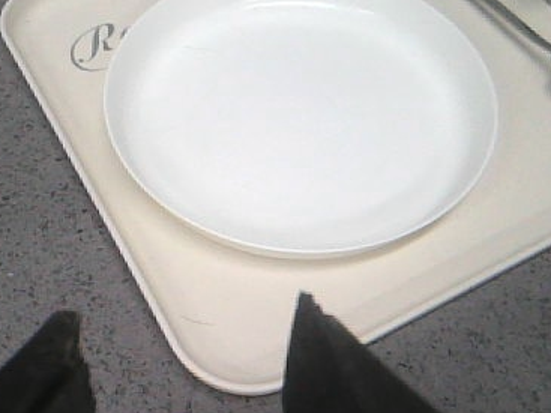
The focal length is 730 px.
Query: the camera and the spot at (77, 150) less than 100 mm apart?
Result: No
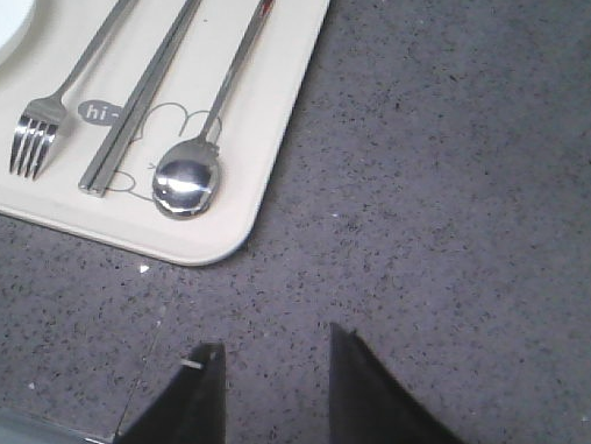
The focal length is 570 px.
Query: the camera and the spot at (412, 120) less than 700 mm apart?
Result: Yes
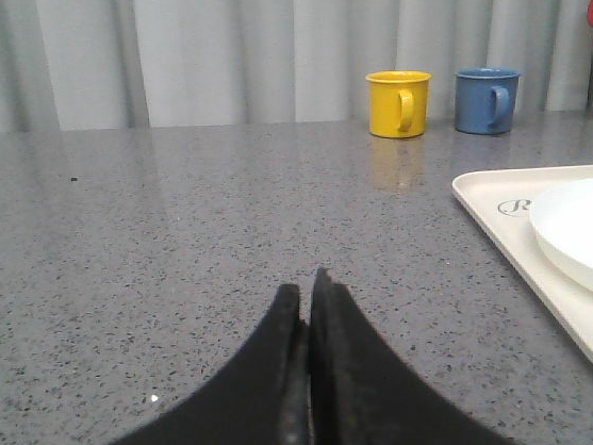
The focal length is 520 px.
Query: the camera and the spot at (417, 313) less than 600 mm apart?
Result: Yes
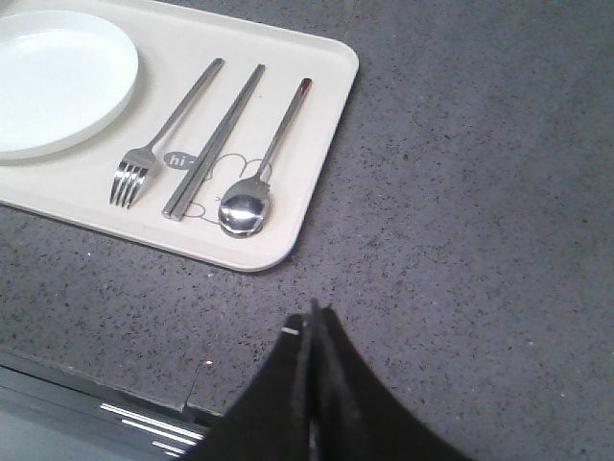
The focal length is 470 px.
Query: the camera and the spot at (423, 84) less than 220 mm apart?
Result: No
